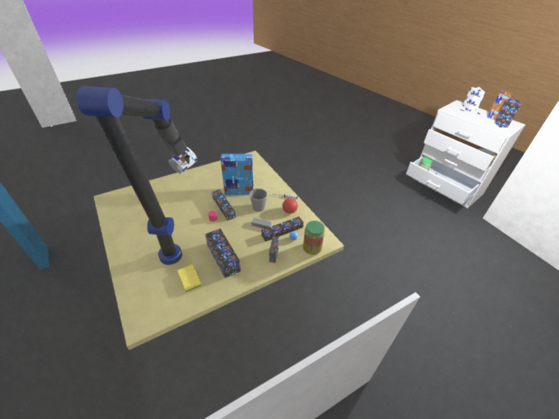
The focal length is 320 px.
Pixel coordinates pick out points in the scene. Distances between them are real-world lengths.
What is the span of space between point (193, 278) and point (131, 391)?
83.2 cm

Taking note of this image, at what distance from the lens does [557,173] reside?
2.004m

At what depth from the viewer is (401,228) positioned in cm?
244.4

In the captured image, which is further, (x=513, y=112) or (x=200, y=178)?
(x=513, y=112)

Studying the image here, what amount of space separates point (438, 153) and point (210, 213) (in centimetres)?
205.7

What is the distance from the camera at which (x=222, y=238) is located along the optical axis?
131.0 cm

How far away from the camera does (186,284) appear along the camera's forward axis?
1.201 meters

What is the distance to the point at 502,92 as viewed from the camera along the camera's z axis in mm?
2266

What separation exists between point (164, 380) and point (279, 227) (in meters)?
1.003

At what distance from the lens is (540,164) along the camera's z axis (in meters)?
2.072

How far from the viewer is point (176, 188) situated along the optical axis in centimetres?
165.5

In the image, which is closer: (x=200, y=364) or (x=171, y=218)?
(x=171, y=218)

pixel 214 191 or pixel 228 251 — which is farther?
pixel 214 191

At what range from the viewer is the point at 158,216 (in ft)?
3.694

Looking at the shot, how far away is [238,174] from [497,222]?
6.956ft

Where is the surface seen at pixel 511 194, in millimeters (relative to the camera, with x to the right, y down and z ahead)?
(1687, -109, 2295)

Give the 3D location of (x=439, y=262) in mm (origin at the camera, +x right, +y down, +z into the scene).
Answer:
(1123, 374, 2208)
